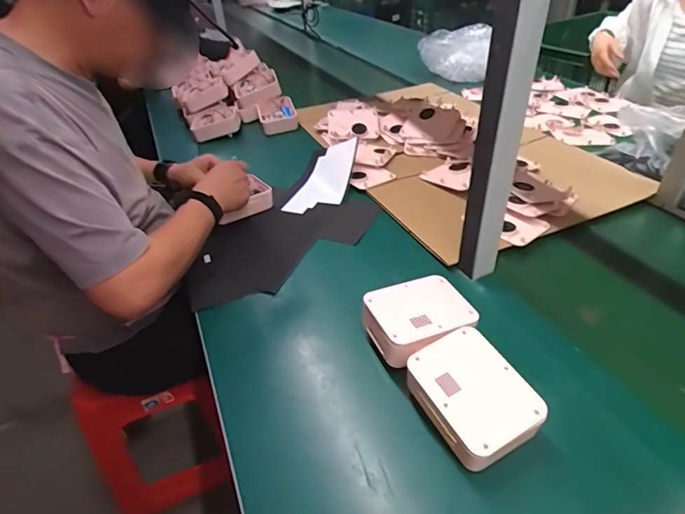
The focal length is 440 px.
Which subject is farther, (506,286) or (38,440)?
(38,440)

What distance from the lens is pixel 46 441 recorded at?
1.329 meters

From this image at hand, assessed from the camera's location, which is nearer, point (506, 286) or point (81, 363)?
point (506, 286)

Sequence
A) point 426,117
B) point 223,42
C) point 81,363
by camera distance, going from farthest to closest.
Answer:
1. point 426,117
2. point 81,363
3. point 223,42

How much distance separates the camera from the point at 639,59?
49.72 inches

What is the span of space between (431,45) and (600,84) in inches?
22.33

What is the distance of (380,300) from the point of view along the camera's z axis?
0.572 m

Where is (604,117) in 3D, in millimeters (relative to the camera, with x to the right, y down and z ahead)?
(643, -341, 1069)

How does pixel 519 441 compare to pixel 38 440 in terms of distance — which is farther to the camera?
pixel 38 440

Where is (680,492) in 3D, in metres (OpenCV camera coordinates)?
(0.325, 0.227, 0.419)

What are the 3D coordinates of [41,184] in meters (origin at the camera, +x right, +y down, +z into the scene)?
(-0.357, -0.086, 0.517)

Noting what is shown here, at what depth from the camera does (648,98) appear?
125.9 cm

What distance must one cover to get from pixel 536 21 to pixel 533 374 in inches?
15.89

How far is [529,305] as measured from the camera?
0.631 meters

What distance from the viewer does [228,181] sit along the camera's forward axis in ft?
2.503

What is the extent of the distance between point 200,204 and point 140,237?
0.137 metres

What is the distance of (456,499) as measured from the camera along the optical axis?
43.9cm

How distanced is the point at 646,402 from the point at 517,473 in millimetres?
183

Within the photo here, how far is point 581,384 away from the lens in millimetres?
525

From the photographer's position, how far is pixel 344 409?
0.524 meters

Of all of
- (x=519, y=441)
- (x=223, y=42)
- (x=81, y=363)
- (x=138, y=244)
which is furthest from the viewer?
(x=81, y=363)

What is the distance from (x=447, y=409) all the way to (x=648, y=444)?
8.57 inches

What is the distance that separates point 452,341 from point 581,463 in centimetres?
17.6
